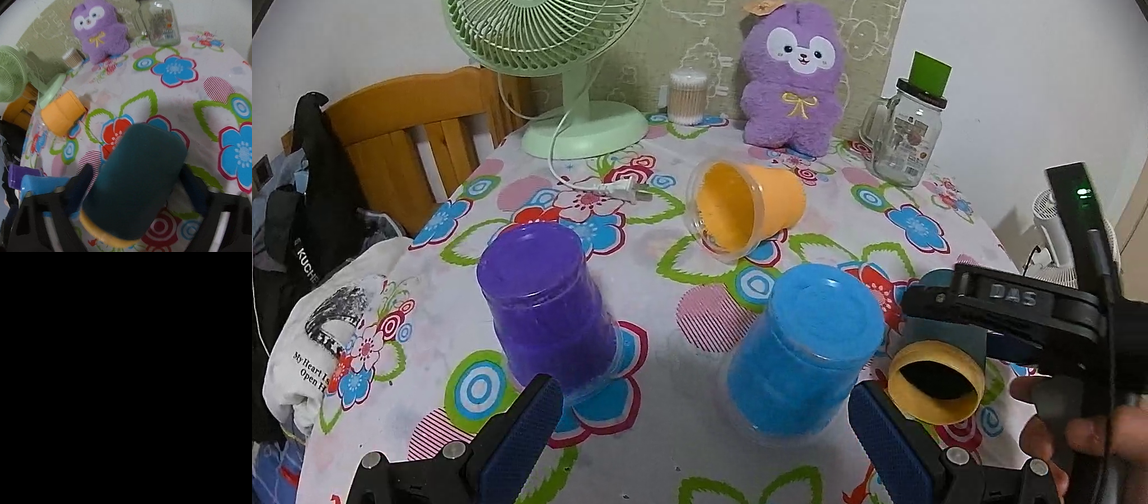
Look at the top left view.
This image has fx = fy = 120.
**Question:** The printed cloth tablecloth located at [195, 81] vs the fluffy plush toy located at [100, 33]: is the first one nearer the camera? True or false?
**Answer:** True.

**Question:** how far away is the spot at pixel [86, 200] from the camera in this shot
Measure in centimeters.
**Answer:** 8.1cm.

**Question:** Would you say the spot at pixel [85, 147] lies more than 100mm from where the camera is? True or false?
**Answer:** True.

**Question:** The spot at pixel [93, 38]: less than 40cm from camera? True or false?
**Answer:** True.

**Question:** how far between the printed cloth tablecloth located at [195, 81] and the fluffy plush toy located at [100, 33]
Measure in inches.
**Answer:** 9.7in.

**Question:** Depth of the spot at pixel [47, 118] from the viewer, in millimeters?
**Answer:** 164mm.

